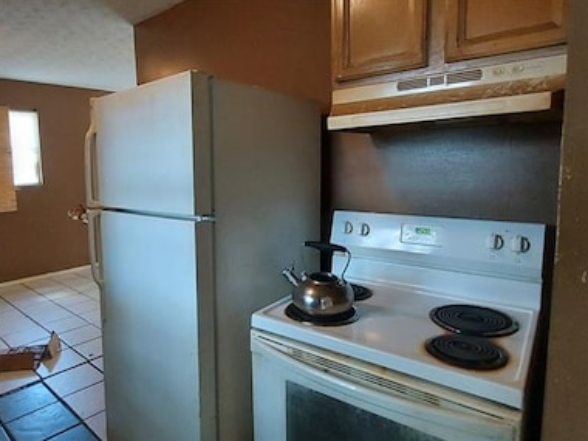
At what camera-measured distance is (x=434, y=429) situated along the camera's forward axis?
1.03m

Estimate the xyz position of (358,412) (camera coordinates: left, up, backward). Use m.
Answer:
(-0.16, -0.49, -1.14)

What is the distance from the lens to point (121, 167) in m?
1.63

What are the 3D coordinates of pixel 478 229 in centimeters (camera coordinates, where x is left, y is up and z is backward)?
(-63, -3, -158)

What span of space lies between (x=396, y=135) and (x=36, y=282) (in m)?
4.42

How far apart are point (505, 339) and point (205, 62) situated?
204 cm

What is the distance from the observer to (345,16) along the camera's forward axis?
4.91 ft

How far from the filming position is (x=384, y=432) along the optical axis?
1.11m

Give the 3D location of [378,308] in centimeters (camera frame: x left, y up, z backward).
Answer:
(-27, -29, -148)

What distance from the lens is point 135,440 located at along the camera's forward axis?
1.74 m

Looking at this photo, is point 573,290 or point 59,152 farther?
point 59,152

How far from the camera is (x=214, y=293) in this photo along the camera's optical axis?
1.47m

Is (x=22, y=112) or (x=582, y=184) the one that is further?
(x=22, y=112)

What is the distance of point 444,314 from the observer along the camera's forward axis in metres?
1.40

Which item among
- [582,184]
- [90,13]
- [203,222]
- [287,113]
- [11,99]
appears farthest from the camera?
[11,99]

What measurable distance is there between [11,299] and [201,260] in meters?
3.67

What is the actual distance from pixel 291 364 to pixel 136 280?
0.72m

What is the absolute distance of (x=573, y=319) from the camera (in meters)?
0.54

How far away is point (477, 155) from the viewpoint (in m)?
1.64

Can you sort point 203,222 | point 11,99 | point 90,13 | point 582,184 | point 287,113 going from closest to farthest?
1. point 582,184
2. point 203,222
3. point 287,113
4. point 90,13
5. point 11,99

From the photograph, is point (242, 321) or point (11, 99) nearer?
point (242, 321)

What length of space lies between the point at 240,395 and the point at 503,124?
4.38 feet

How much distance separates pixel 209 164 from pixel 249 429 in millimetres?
1026
